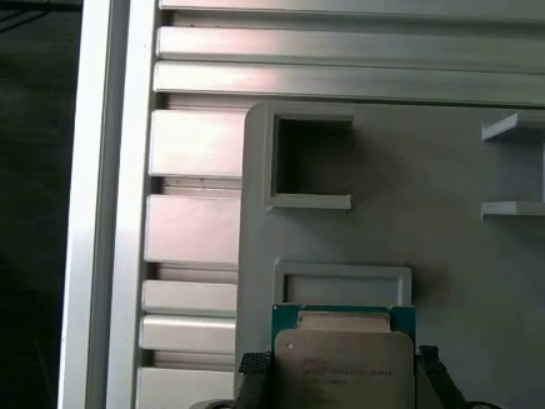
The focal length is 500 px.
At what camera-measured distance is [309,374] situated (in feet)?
0.498

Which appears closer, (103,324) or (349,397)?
(349,397)

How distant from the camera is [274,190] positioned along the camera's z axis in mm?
187

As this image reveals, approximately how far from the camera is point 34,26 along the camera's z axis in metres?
1.159

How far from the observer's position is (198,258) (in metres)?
0.236

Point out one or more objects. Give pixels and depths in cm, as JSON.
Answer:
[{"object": "cpu", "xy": [340, 390], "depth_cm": 15.1}]

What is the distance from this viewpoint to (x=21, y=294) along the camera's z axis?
45.21 inches

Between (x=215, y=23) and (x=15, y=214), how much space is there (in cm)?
107.3

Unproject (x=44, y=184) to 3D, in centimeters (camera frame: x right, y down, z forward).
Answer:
(-50.9, -4.7, 115.0)

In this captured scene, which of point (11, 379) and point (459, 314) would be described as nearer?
point (459, 314)

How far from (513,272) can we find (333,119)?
108 mm

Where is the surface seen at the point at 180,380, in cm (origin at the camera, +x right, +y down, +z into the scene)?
(-4.2, 8.1, 23.6)

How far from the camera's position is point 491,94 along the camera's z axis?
0.221 metres

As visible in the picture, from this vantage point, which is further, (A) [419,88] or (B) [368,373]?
(A) [419,88]

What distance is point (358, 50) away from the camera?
22.8 centimetres

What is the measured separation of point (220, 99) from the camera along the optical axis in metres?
0.237

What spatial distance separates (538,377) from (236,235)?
0.148 m

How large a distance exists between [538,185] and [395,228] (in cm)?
6.7
